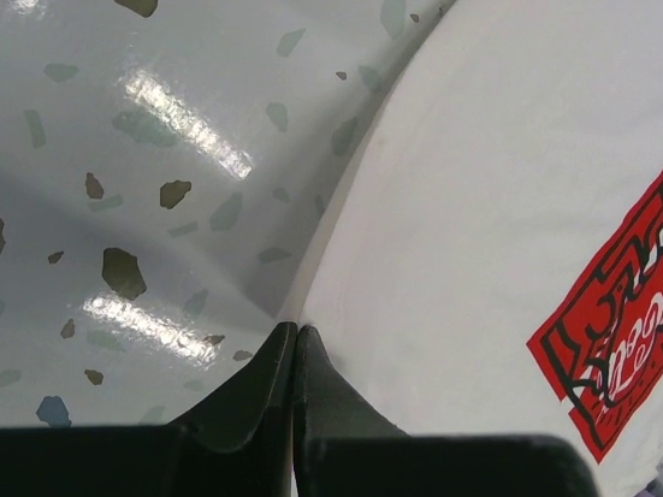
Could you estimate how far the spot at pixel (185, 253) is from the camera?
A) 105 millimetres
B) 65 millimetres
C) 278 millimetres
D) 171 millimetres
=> D
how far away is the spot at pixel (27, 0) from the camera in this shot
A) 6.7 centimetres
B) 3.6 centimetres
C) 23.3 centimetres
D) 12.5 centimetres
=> D
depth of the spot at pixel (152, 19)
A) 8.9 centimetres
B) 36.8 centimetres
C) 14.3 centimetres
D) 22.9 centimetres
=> C
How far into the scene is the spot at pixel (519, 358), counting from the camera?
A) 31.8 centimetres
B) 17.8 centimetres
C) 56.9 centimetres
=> A
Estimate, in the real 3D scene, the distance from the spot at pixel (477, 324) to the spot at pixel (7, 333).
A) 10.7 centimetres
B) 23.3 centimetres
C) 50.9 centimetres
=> B
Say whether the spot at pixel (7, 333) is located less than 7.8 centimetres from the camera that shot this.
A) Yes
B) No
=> B
